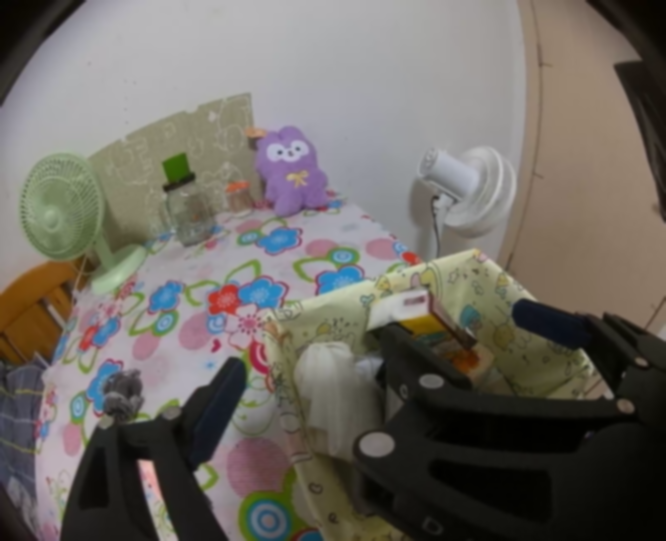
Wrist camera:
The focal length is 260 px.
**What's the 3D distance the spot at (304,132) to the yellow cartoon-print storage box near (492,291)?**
Approx. 0.568 metres.

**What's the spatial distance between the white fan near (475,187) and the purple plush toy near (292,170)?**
Approx. 0.477 metres.

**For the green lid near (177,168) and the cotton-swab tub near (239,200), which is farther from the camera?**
The cotton-swab tub.

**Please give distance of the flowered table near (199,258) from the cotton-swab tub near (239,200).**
Approx. 0.169 metres.

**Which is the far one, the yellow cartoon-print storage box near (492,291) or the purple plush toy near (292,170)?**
The purple plush toy.

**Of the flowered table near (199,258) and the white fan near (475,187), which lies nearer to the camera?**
The flowered table.

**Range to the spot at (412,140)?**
Approx. 0.687 metres.

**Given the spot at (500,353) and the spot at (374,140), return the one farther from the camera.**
The spot at (374,140).

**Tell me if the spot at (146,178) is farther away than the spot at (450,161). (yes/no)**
No.

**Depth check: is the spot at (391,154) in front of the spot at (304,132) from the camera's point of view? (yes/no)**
No.

